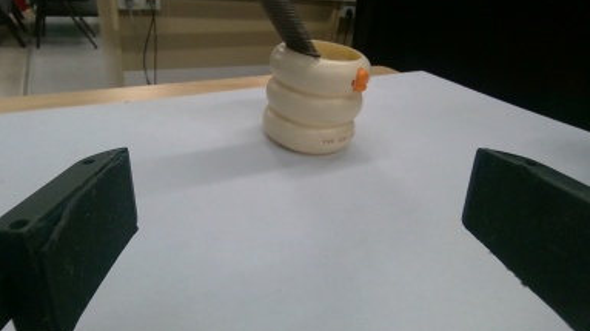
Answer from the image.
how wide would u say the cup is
9.4cm
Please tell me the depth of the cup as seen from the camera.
31.9cm
